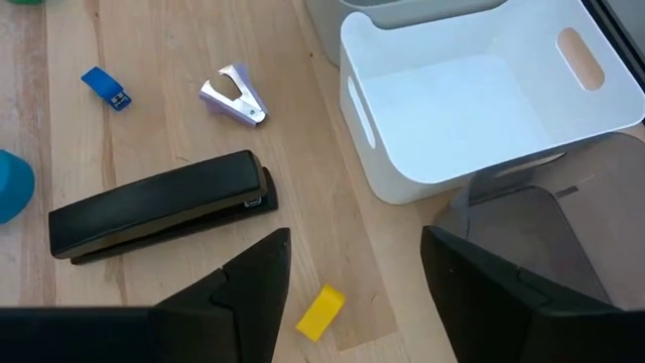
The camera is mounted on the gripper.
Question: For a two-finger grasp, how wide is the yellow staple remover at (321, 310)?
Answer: About 1.8 cm.

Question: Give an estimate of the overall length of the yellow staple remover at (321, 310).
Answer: About 3.8 cm.

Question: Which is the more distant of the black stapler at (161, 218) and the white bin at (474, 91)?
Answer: The white bin.

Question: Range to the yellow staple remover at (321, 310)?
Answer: About 22.3 cm.

